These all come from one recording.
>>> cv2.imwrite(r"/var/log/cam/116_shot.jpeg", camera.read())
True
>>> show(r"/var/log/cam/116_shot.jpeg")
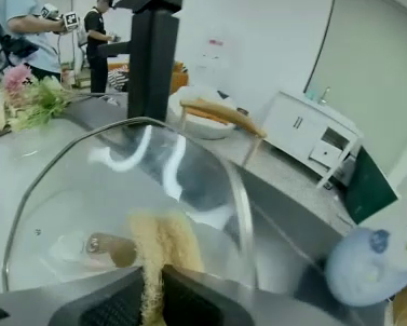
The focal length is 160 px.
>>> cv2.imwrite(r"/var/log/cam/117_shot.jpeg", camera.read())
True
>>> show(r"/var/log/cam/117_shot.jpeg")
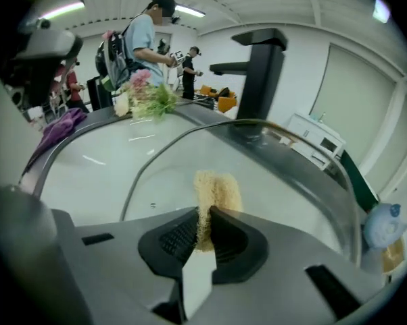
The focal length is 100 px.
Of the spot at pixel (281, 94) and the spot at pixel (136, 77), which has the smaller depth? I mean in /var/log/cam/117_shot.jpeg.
The closer one is the spot at pixel (136, 77).
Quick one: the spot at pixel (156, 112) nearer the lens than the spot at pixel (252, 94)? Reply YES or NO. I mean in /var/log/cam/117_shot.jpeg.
NO
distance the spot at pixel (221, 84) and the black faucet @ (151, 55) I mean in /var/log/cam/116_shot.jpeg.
I'd say 2.58 m.
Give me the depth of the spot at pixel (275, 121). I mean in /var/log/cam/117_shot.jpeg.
Roughly 1.94 m.
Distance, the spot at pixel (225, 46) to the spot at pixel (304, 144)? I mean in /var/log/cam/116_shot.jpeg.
Best guess: 1.66 m.
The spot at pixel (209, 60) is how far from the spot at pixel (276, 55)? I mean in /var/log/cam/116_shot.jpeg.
They're about 0.89 m apart.
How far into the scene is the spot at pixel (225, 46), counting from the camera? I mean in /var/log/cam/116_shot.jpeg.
Its depth is about 2.17 m.
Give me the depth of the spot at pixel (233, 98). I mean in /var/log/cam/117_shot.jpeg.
2.40 m from the camera.
